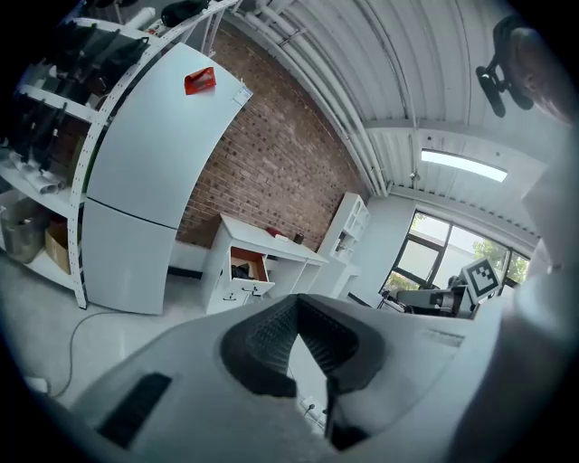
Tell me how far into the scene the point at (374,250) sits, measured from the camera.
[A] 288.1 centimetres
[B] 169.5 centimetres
A
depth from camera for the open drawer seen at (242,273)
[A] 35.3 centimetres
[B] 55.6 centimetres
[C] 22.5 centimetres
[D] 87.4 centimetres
D
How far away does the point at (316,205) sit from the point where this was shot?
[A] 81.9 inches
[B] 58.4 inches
A
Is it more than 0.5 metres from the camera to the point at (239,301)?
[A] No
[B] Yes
B
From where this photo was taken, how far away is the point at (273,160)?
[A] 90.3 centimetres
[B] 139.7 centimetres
B
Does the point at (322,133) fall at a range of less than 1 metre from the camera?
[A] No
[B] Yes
A
